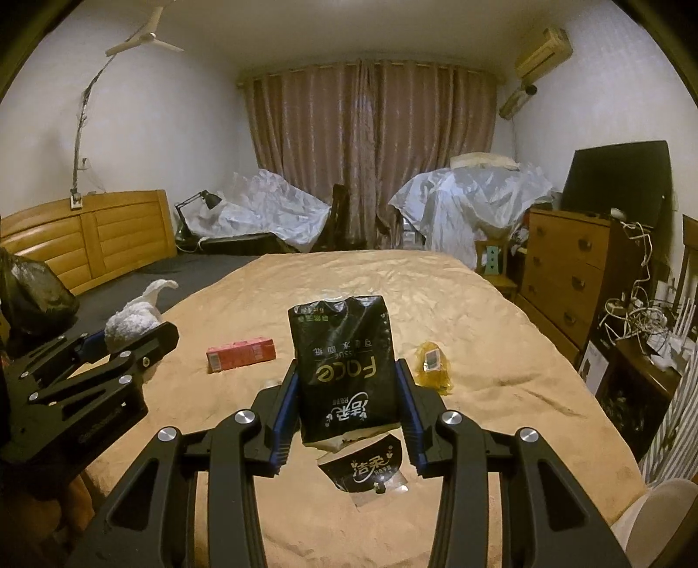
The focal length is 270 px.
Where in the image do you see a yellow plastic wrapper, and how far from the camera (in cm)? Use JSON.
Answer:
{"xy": [431, 365], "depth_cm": 38.5}

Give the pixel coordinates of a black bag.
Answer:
[30, 289]

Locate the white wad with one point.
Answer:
(130, 316)

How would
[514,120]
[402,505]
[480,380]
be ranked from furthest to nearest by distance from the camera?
[514,120] > [480,380] > [402,505]

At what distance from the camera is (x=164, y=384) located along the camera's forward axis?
0.39 m

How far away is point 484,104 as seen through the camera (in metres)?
2.07

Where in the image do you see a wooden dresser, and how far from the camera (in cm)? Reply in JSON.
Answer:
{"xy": [567, 275], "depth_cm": 103.9}

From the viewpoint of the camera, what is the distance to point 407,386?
9.5 cm

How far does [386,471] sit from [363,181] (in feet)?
8.60

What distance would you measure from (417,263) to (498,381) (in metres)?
0.84

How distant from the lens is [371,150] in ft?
7.66

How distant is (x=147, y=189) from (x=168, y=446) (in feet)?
6.89

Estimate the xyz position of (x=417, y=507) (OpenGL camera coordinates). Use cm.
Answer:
(7.0, -21.6, -20.4)

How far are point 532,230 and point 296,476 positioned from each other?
1838 millimetres

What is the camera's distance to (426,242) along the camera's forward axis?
78.13 inches

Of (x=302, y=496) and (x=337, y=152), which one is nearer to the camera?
(x=302, y=496)

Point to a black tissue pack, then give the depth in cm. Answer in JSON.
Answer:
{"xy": [343, 367], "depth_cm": 10.2}

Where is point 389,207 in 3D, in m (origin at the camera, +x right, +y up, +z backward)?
(0.395, 0.854, -2.462)

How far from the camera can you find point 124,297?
2.836 ft

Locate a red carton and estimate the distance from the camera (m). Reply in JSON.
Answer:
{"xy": [240, 355], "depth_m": 0.448}

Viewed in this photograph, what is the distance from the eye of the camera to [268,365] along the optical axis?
458 mm

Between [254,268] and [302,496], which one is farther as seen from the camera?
[254,268]

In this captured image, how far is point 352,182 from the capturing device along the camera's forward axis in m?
2.44
